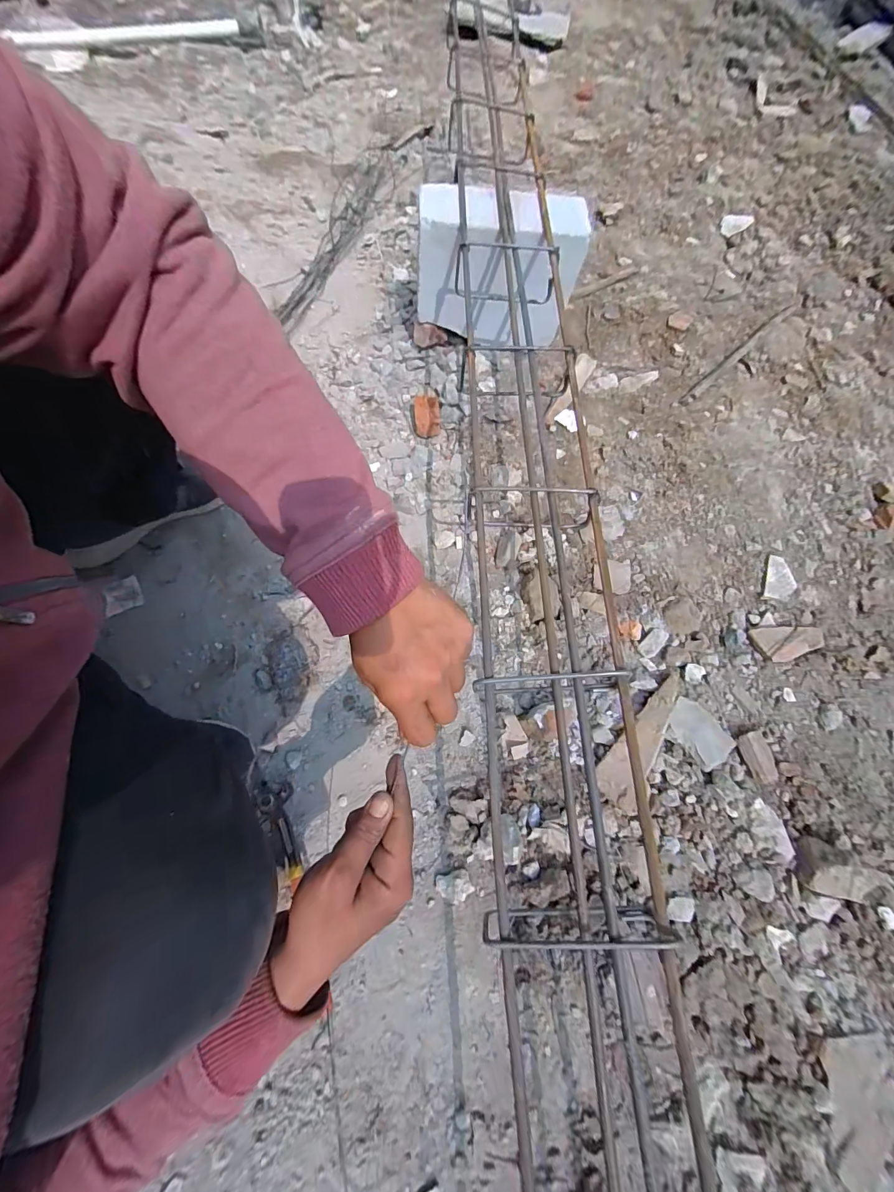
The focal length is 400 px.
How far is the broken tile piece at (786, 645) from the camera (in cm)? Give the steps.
Edges: (751, 644), (825, 644)
Actual size ~ 10.3 cm
Size in pixels = 825 - 751 = 74 px
Distance from the camera = focal length * actual size / size in pixels = 400 * 10.3 / 74 = 55.7 cm
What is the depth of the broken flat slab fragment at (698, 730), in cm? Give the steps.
Edges: (674, 705), (725, 762)
Actual size ~ 9.8 cm
Size in pixels = sqrt((725 - 674)**2 + (762 - 705)**2) = 76 px
Distance from the camera = focal length * actual size / size in pixels = 400 * 9.8 / 76 = 51.6 cm
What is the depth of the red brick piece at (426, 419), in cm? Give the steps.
Edges: (425, 394), (425, 439)
Actual size ~ 8.0 cm
Size in pixels = 439 - 394 = 45 px
Distance from the camera = focal length * actual size / size in pixels = 400 * 8.0 / 45 = 71.1 cm
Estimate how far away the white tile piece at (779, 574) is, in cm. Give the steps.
Edges: (779, 555), (779, 600)
Actual size ~ 6.7 cm
Size in pixels = 600 - 555 = 45 px
Distance from the camera = focal length * actual size / size in pixels = 400 * 6.7 / 45 = 59.6 cm
